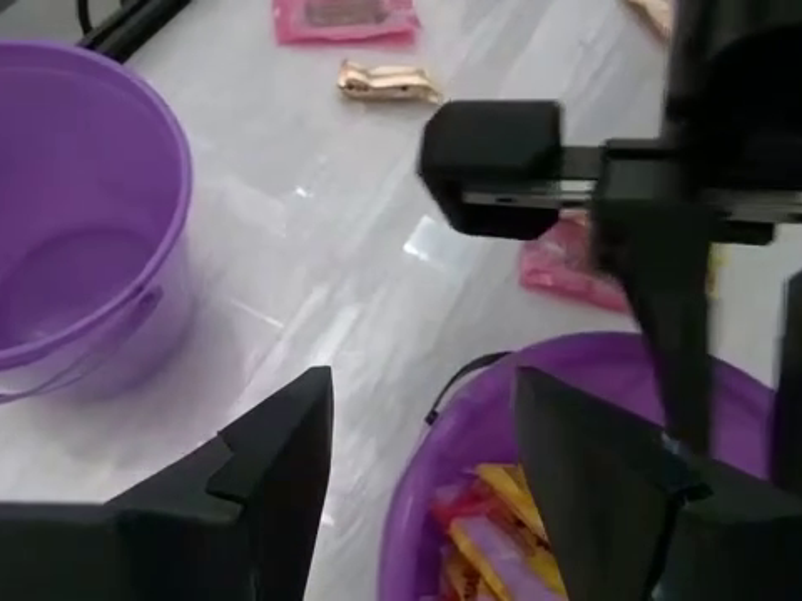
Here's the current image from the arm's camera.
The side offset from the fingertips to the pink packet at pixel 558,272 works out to 107 mm right.
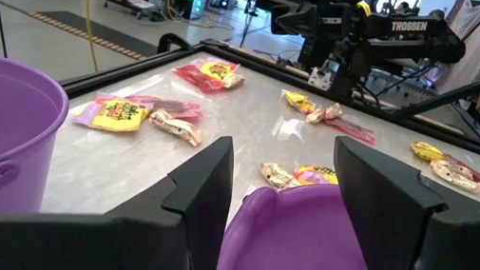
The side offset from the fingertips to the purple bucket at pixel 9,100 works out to 194 mm left.
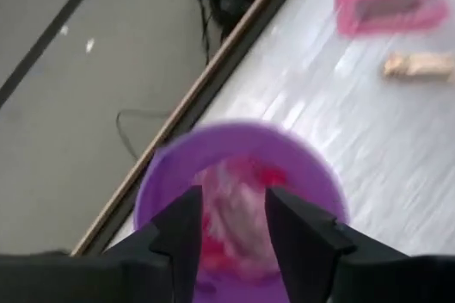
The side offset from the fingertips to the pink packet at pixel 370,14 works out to 170 mm right.
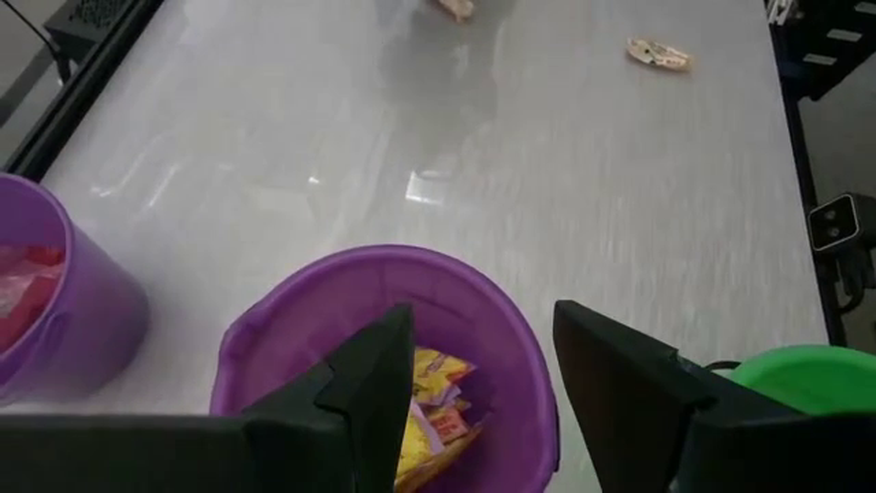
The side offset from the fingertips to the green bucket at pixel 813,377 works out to 197 mm right.
